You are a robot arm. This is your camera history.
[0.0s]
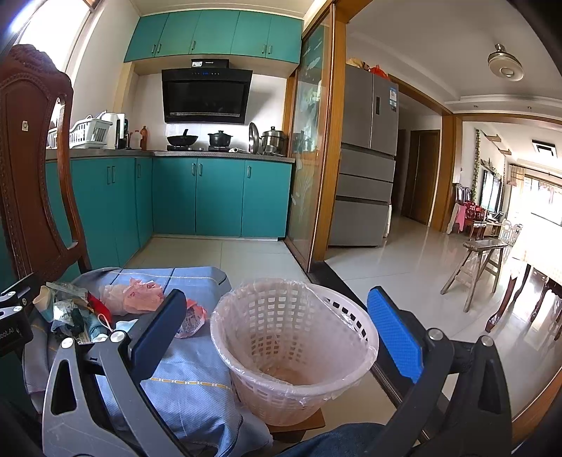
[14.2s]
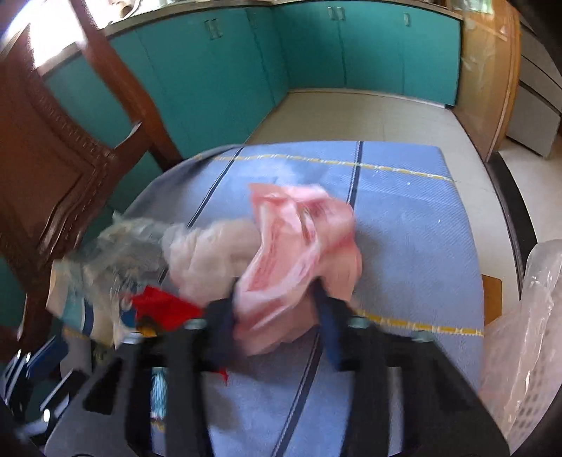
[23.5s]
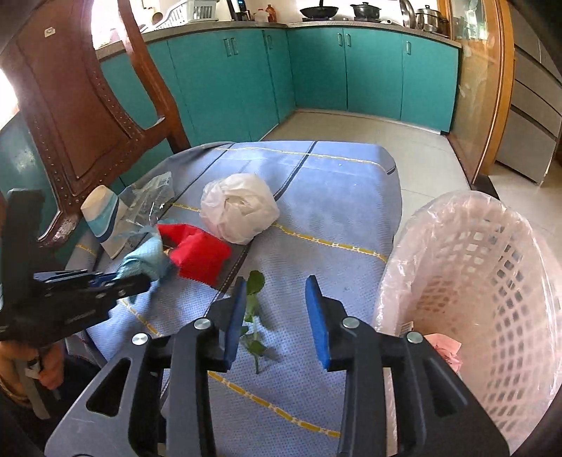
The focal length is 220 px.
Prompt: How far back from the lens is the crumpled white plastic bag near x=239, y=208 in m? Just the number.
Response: 0.19

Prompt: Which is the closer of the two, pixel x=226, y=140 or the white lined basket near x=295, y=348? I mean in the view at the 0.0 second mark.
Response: white lined basket near x=295, y=348

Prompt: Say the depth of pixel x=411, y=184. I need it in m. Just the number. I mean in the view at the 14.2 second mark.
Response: 0.19

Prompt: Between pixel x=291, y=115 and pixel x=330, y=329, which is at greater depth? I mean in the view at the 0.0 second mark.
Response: pixel x=291, y=115

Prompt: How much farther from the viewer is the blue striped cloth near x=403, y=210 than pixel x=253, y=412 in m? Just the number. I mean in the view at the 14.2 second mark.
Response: 0.07

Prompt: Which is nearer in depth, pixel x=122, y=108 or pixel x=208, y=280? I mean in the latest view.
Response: pixel x=208, y=280

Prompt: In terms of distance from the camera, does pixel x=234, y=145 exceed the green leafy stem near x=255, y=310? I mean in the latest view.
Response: yes

